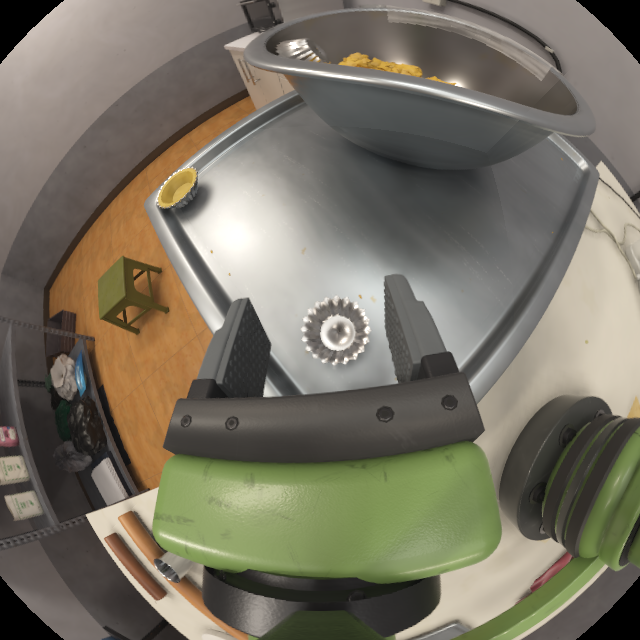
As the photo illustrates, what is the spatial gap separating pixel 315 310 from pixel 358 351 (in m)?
0.043

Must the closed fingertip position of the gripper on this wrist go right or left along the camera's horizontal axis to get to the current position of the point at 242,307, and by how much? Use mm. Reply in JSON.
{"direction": "left", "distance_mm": 39}

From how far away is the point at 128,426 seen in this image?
1.085 metres

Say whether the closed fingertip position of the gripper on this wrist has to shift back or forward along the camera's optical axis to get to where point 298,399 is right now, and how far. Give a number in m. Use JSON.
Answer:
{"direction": "back", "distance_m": 0.064}

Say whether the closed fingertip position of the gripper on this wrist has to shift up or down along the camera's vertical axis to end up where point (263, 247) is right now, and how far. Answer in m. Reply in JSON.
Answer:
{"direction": "up", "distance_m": 0.063}

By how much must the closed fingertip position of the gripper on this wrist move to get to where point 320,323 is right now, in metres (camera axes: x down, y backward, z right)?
(0.006, -0.059, 0.000)

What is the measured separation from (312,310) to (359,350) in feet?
0.147

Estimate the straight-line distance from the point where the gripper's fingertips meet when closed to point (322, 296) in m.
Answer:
0.069

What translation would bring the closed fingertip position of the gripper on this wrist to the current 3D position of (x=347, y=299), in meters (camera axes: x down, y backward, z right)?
(-0.011, -0.046, 0.019)

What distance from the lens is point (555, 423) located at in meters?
0.146

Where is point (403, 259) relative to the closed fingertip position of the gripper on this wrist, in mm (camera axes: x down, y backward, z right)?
(-47, -62, 69)

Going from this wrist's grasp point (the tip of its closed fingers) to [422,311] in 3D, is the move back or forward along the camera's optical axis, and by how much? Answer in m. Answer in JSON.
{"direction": "back", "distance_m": 0.040}

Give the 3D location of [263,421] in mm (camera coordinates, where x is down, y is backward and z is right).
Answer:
(28, -64, -16)

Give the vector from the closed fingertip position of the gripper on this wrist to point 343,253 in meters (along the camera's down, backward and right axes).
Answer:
(-0.053, -0.072, 0.019)

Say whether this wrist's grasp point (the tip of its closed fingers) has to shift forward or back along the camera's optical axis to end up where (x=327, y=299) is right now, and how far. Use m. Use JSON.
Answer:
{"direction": "forward", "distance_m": 0.049}

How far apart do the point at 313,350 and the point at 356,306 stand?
0.044 m

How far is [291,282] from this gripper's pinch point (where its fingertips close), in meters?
0.083

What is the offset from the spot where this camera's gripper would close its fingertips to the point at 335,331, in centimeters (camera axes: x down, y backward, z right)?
(1.2, -5.9, 1.1)

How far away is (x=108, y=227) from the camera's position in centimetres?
146.7

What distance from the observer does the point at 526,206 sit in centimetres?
18.3
